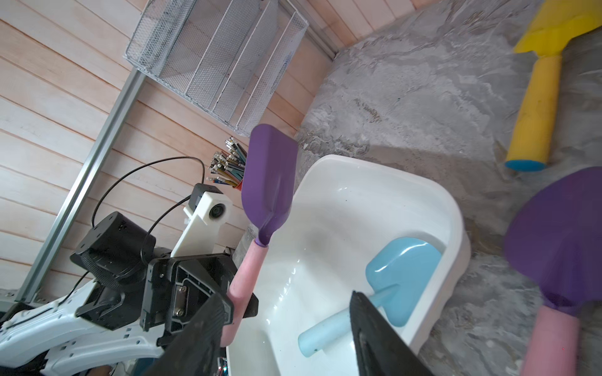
i need the depth for the surface at x=332, y=310
Tell me briefly.
Answer: The depth of the surface at x=332, y=310 is 30 centimeters.
whats closer to the camera the surface at x=534, y=326 or the surface at x=183, y=187
Answer in a sentence.
Answer: From the camera's viewpoint, the closer of the surface at x=534, y=326 and the surface at x=183, y=187 is the surface at x=534, y=326.
What's the depth of the surface at x=516, y=163 in this frame? Answer in a sentence.
Answer: From the look of it, the surface at x=516, y=163 is 19 centimeters from the camera.
Depth-wise, the surface at x=371, y=264 or the surface at x=64, y=182: which comes first? Answer in a sentence.
Answer: Between the surface at x=64, y=182 and the surface at x=371, y=264, the nearer to the camera turns out to be the surface at x=371, y=264.
Give an estimate of the distance between the surface at x=64, y=182 and the surface at x=332, y=310. Answer in a sentence.
Answer: Taking depth into account, the surface at x=64, y=182 and the surface at x=332, y=310 are 69 centimeters apart.
At what distance from the camera does the surface at x=145, y=194 appear? Answer in a sentence.
Answer: The image puts the surface at x=145, y=194 at a depth of 60 centimeters.
Please estimate how far the surface at x=145, y=194 lies from the surface at x=183, y=187. Answer in a sentence.
Answer: The 3D distance between the surface at x=145, y=194 and the surface at x=183, y=187 comes to 10 centimeters.
I'd like to know the distance between the surface at x=516, y=163 and the surface at x=534, y=326. Answer in a sentence.
Answer: The real-world distance between the surface at x=516, y=163 and the surface at x=534, y=326 is approximately 13 centimeters.
